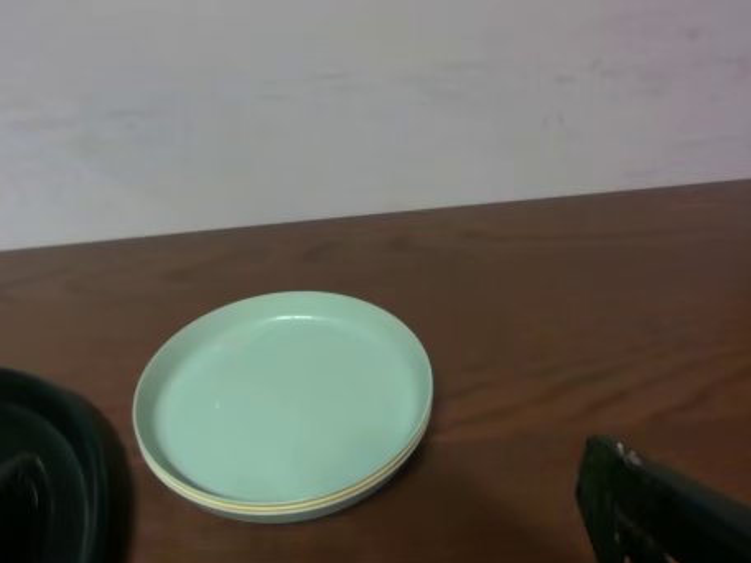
To get my fingers lined up with the plate at (282, 395), which way and how far do I move sideways (inches)? Answer in JSON. Positive means right. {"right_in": -0.5}
